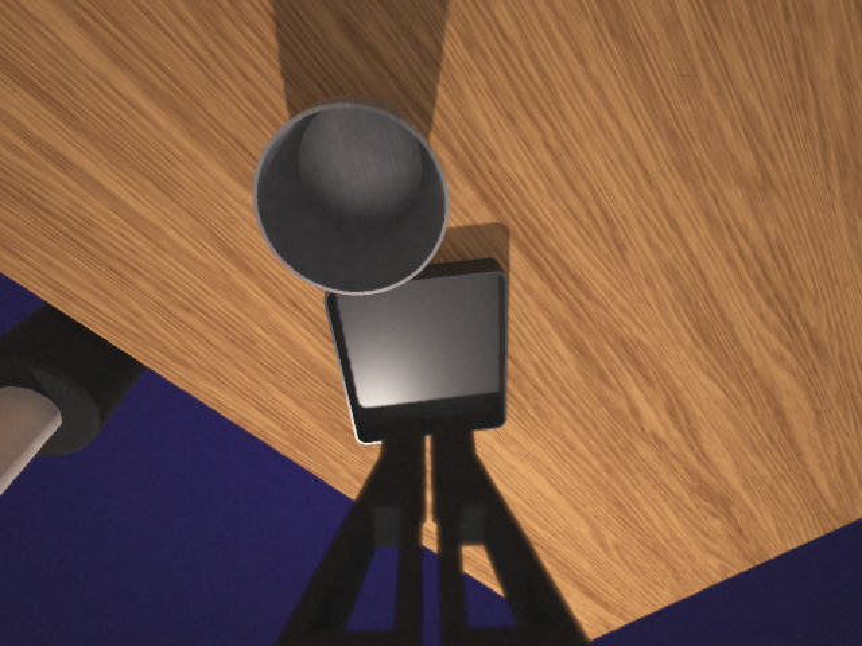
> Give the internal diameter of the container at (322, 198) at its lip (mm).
About 78 mm.
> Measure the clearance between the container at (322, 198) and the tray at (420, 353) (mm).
About 29 mm.
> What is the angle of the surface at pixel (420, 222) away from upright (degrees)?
About 3 deg.
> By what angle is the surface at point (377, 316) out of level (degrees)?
About 0 deg.
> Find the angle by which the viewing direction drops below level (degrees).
About 58 deg.
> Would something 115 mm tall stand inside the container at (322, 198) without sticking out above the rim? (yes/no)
No.
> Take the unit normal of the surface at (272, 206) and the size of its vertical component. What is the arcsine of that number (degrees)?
About 1 deg.
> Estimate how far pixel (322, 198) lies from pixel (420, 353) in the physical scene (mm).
About 130 mm.
